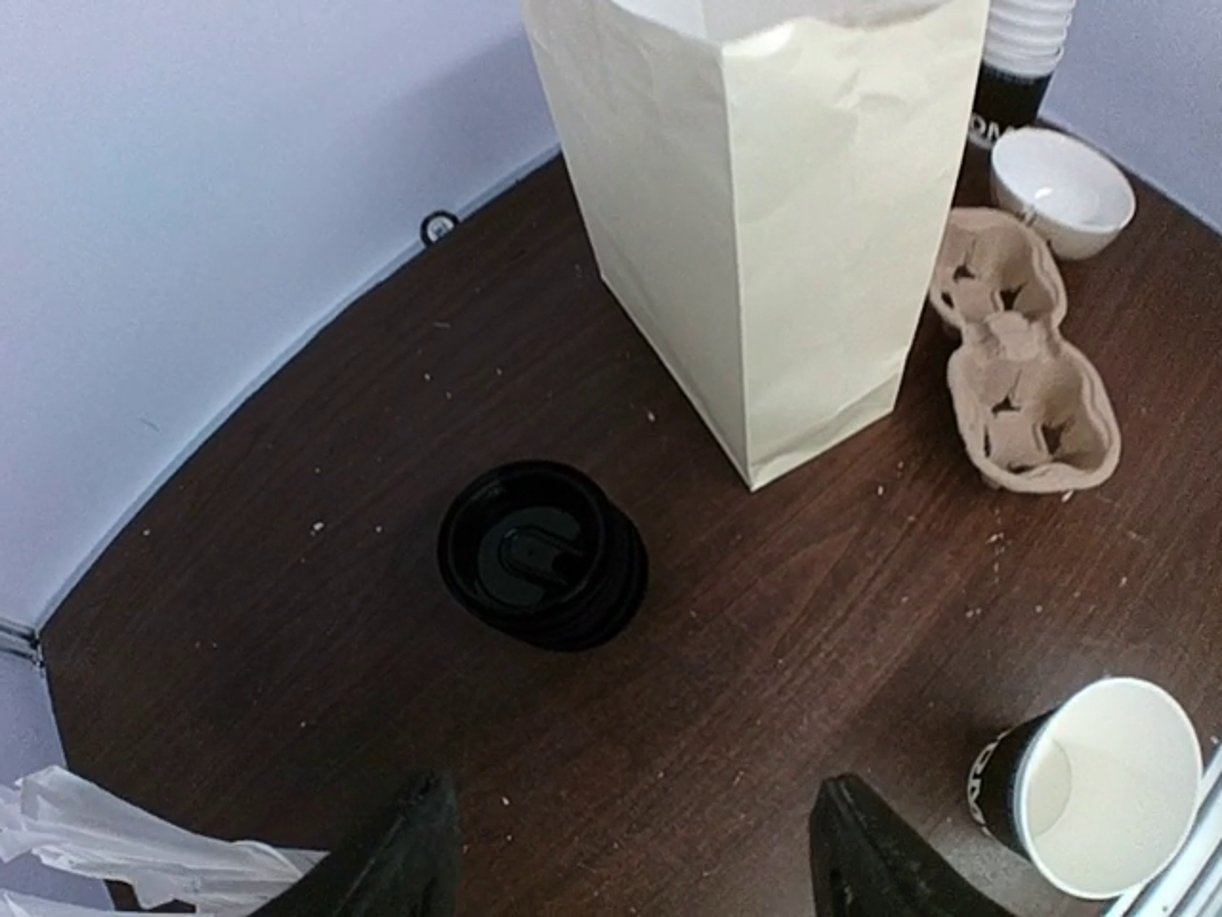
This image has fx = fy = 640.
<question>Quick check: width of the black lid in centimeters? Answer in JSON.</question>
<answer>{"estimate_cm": 10.7}</answer>
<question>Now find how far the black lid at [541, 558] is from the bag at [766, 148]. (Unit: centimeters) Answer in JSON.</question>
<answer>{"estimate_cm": 22.1}</answer>
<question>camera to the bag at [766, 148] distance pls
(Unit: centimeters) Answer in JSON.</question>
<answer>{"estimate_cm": 17.3}</answer>
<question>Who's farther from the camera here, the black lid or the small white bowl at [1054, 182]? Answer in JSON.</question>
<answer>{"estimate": "small white bowl"}</answer>
